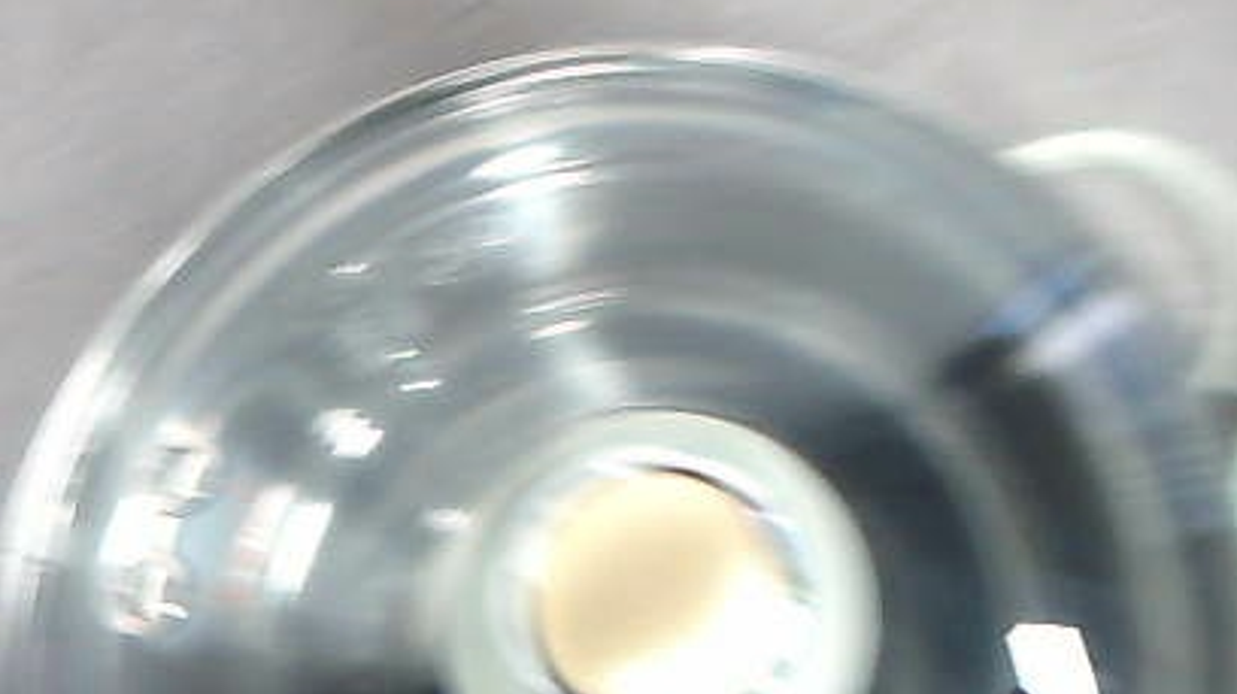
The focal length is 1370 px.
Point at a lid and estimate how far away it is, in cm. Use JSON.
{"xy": [653, 419], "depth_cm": 23.6}
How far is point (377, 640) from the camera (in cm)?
35.6
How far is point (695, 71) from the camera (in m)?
0.289
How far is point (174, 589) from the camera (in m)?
0.285
